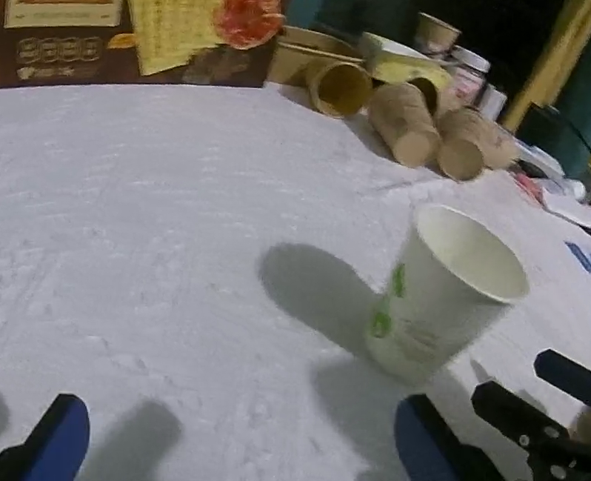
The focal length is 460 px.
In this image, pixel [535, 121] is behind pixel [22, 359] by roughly 51.4cm.
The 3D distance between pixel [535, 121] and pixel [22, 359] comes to 79.5cm.
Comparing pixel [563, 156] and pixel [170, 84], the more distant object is pixel [563, 156].
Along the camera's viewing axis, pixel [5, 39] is 33.6cm out.
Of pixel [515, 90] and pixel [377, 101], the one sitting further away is pixel [515, 90].
